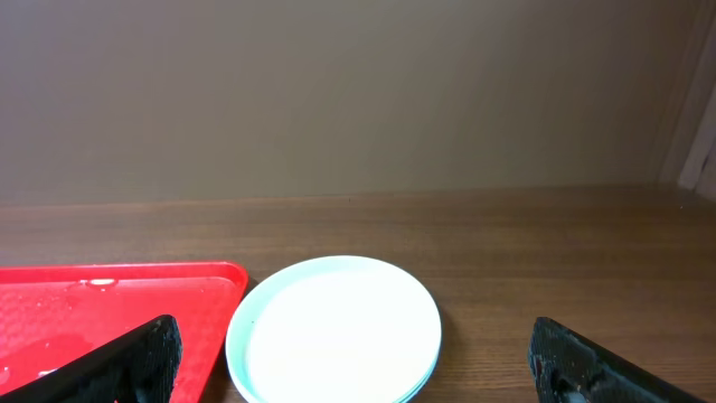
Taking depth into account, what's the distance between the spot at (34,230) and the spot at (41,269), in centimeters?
Close to 18.3 cm.
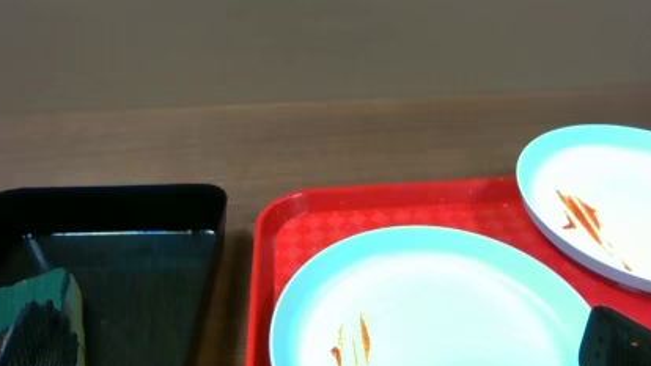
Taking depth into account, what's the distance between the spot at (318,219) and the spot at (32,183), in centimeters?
Close to 27.6 cm.
